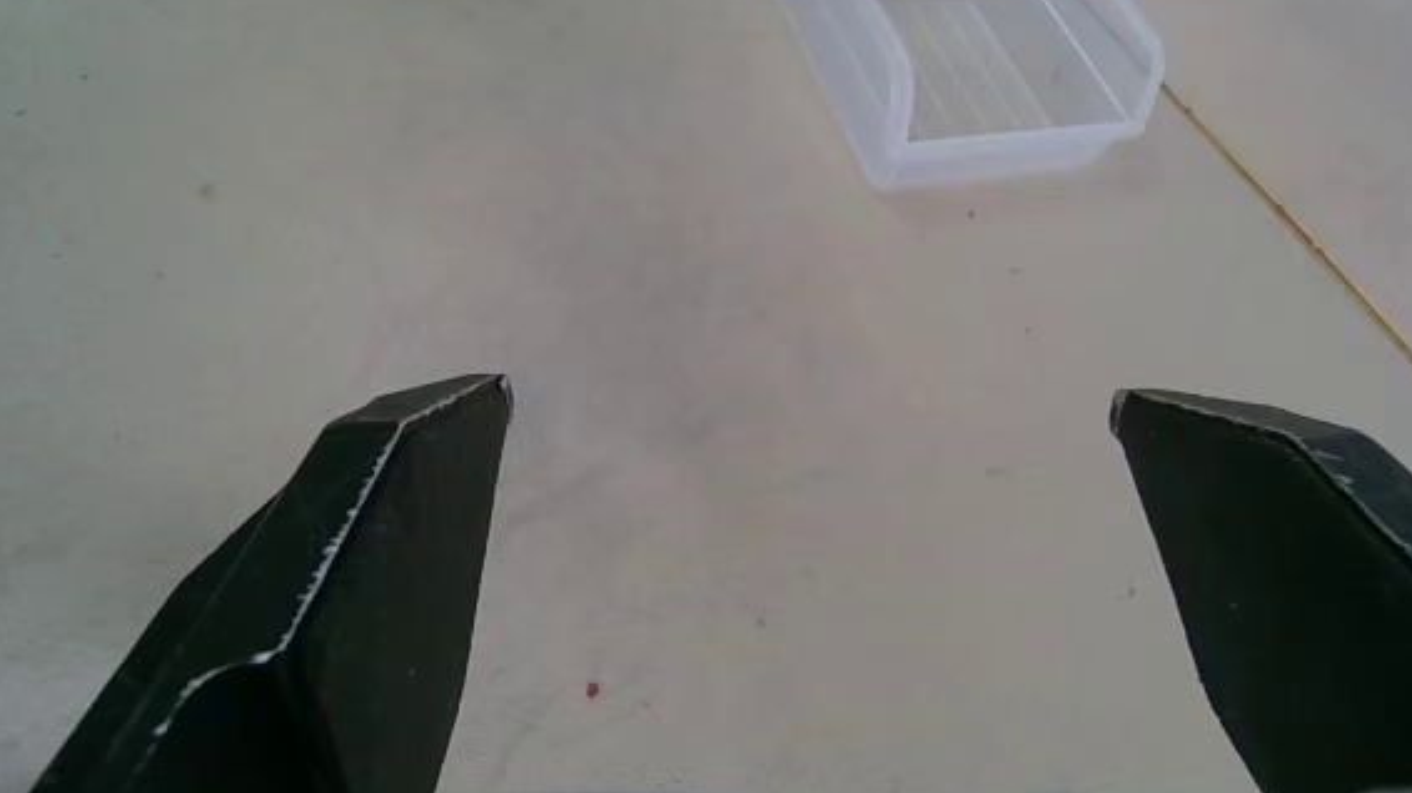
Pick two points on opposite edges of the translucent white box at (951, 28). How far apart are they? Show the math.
Physical size: about 11.1 cm
Endpoints: (794, 28), (1148, 28)
Size in the image = 1148 - 794 = 354 px
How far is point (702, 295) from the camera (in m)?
0.260
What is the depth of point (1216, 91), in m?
0.374
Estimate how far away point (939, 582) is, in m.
0.229
